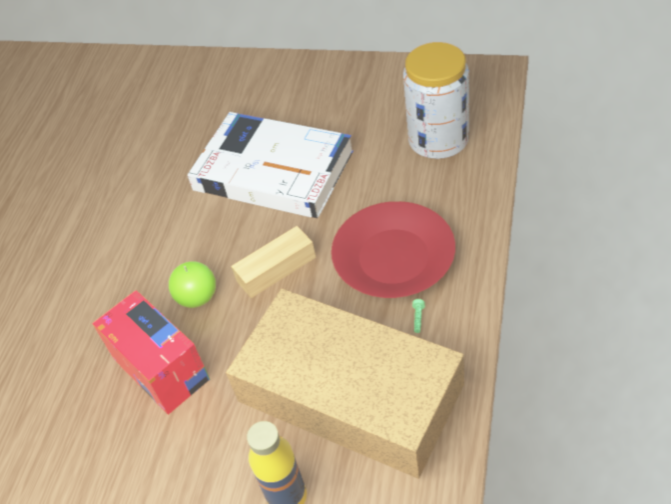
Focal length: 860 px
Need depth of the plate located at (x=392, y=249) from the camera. 113.5 cm
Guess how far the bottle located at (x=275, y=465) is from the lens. 84.6 cm
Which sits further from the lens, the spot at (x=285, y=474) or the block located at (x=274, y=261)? The block located at (x=274, y=261)
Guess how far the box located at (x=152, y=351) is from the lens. 98.5 cm
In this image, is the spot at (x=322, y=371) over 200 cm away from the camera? No
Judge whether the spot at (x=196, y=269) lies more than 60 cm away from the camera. Yes
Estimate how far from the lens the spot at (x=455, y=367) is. 93.9 cm
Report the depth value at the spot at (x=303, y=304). 101.7 cm
